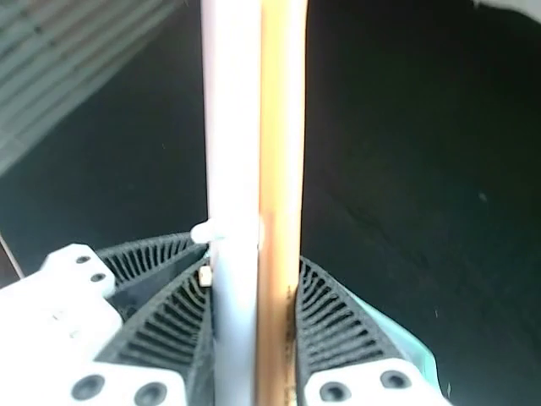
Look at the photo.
Q1. Please report the distance between the lens and the spot at pixel (287,187). (Unit: centimeters) Tell me briefly.
A1. Approximately 10.5 cm.

Q2. I'm trying to tell which is farther from the camera, the yellow pencil at (281,169) or the spot at pixel (457,122). Answer in a sentence.
A2. The spot at pixel (457,122) is deeper.

Q3. does the spot at pixel (368,352) exceed 10 cm in distance from the camera
A3. No.

Q4. Between the spot at pixel (317,112) and the spot at pixel (132,44), how much farther out is the latter? (Unit: centimeters) Tell me briefly.
A4. 13.6 cm more distance.

Q5. what is distance of the white pen at (229,169) to the camera
(Unit: centimeters) Tell me briefly.
A5. 10.0 cm, roughly.

Q6. The spot at pixel (227,125) — depth? (Unit: centimeters) Tell me briefly.
A6. Approximately 9.8 cm.

Q7. How far is it from the white pen at (229,169) over to the yellow pencil at (281,169)? (Unit: centimeters) Tell me briefly.
A7. 1.4 cm

